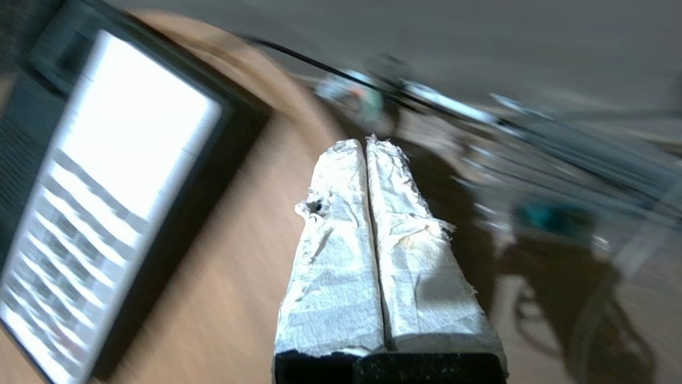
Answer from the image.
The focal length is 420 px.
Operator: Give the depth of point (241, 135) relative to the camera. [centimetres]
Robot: 21.3 cm
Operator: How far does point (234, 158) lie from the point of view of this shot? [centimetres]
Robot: 22.4 cm
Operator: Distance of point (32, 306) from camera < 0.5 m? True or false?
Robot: true
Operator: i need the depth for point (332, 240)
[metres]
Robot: 0.085 m
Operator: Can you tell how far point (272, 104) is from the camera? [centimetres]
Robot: 23.0 cm
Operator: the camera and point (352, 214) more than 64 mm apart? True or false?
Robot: true
